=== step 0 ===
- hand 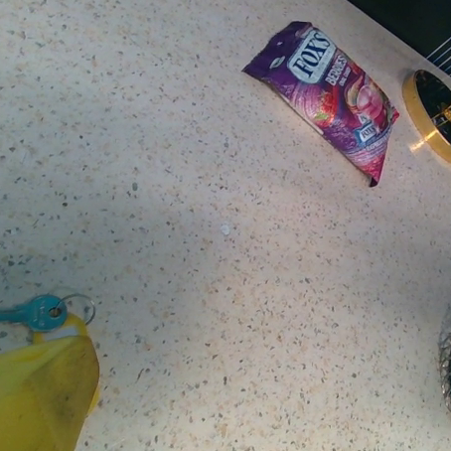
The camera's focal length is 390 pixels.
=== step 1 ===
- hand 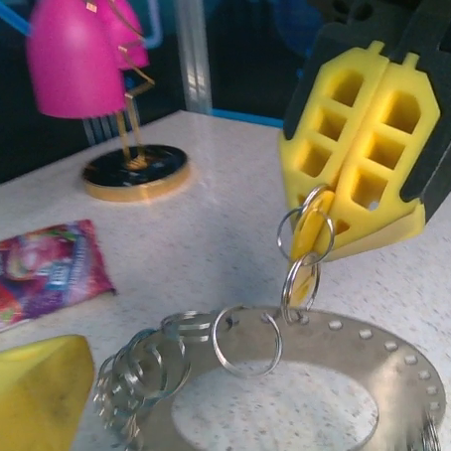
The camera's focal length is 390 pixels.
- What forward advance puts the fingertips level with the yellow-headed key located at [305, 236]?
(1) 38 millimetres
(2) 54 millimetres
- (1)
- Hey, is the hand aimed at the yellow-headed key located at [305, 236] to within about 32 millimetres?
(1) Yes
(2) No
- (1)
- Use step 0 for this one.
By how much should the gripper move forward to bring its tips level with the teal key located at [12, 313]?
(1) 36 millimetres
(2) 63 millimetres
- (2)
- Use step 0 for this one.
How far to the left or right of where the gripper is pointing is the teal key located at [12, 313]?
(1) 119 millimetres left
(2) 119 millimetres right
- (1)
